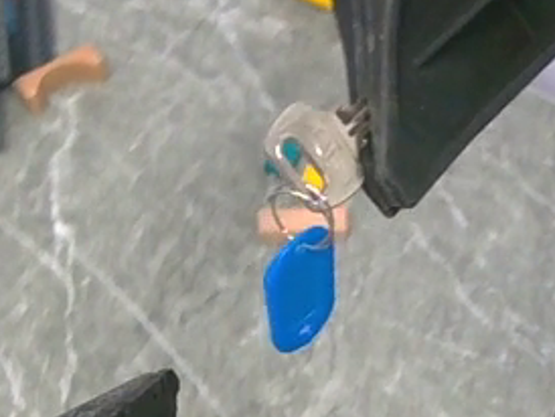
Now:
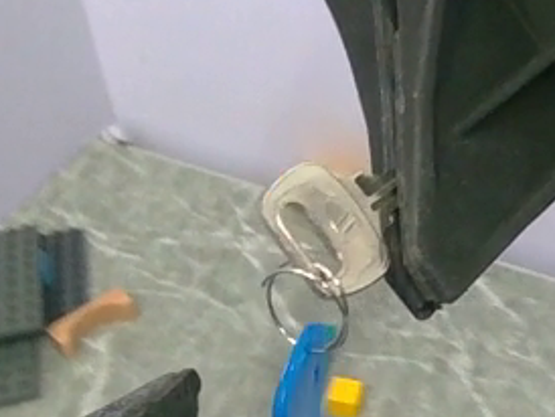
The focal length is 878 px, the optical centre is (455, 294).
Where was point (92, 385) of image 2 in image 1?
[59, 145]
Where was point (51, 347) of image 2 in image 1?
[17, 101]
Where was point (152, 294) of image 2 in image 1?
[123, 58]
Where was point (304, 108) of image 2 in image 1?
out of view
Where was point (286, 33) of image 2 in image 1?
out of view
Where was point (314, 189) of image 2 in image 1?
moved
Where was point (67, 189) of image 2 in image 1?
out of view
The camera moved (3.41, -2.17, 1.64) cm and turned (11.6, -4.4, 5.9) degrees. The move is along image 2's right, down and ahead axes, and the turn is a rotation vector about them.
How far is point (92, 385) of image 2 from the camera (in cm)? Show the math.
In image 1: (59, 145)
Lens distortion: small
Without the rotation = (59, 145) rotated by (-11.6, 4.4, -5.9) degrees = (137, 362)
Shift in x = 137 - 92 = 45 px
Pixels from centre = 137 - 455 = -318 px
Depth = (focal length * move right - pixels from centre * move ahead) / shift = (878 * 3.41 - (-318) * 1.64) / 45 = (2993.98 - (-521.52)) / 45 = 3515.5 / 45 = 78.1 cm
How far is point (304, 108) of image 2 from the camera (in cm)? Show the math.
In image 1: out of view, so can't triangulate
Estimated depth ≈ 91.4 cm
